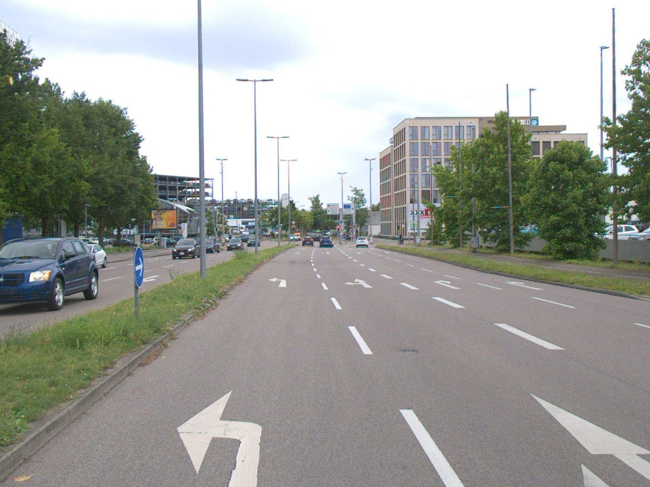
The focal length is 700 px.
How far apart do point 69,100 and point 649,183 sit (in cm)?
6251

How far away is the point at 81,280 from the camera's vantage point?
16.3 m

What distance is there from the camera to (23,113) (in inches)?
1590

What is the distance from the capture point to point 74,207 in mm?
73831

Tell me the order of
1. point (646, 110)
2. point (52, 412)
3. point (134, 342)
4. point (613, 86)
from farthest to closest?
1. point (613, 86)
2. point (646, 110)
3. point (134, 342)
4. point (52, 412)

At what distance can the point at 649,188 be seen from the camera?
2653 cm

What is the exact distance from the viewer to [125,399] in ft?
21.4

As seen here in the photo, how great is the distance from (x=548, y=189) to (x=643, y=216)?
13.3 meters

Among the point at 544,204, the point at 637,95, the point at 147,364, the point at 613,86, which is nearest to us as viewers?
the point at 147,364

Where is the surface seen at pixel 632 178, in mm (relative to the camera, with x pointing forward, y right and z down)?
(27689, 12246, -2462)

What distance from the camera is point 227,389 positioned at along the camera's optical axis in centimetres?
700

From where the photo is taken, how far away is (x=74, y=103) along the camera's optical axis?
71227 mm

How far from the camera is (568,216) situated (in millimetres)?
39472

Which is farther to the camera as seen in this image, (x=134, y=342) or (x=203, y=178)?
(x=203, y=178)

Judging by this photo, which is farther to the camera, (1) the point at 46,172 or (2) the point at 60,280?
(1) the point at 46,172

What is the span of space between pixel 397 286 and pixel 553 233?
20371 millimetres

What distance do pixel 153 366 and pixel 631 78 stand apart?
85.9 ft

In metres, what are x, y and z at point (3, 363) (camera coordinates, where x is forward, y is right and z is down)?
(7.47, -3.45, 1.23)

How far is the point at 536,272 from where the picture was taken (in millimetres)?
28283

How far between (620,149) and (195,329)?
23.6m

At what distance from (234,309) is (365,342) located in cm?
500

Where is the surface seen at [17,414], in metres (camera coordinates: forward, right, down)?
(5.24, -2.31, 1.23)

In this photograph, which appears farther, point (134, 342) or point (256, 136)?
point (256, 136)
